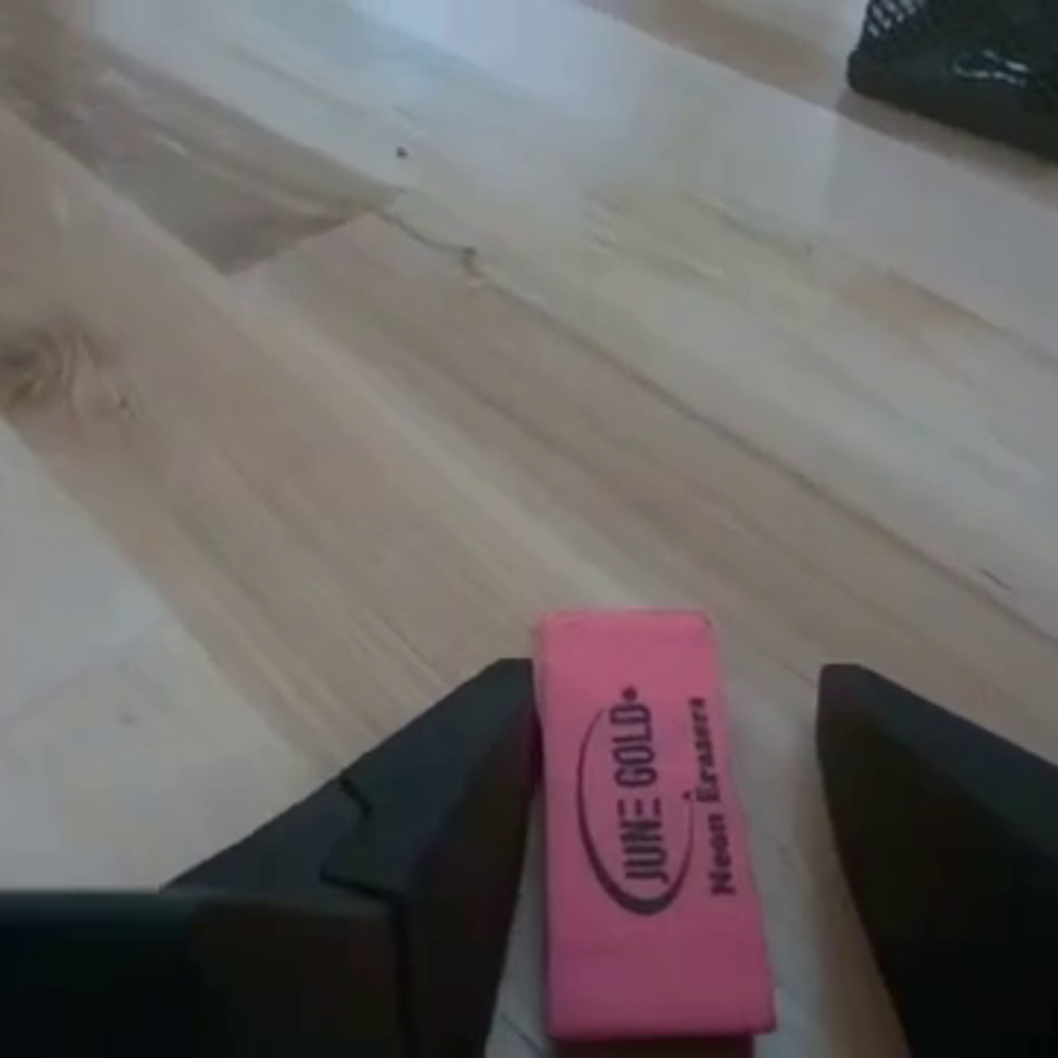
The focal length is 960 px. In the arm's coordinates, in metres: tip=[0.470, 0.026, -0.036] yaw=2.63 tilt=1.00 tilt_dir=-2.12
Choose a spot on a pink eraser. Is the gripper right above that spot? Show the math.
Pink eraser: at (645, 824)
Where the gripper would land: (677, 694)
Gap right in the picture ≈ -0.006 m
Gap up in the picture ≈ -0.022 m
Picture right, in the arm's axes = (cos(yaw), sin(yaw)) = (cos(2.63), sin(2.63)) = (-0.872, 0.490)
Picture up, in the arm's axes = (-sin(yaw), cos(yaw)) = (-0.490, -0.872)
Move = gap right * picture right + gap up * picture up = -0.006 * (-0.872, 0.490) + (-0.022) * (-0.490, -0.872) = (0.016, 0.016) m
Goal = tip + move = (0.470, 0.026) + (0.016, 0.016) = (0.486, 0.042) m
Distance to move = sqrt(0.016^2 + 0.016^2) = 0.023 m
Lined up (within 0.02 m)? 0.023 >= 0.02, so no
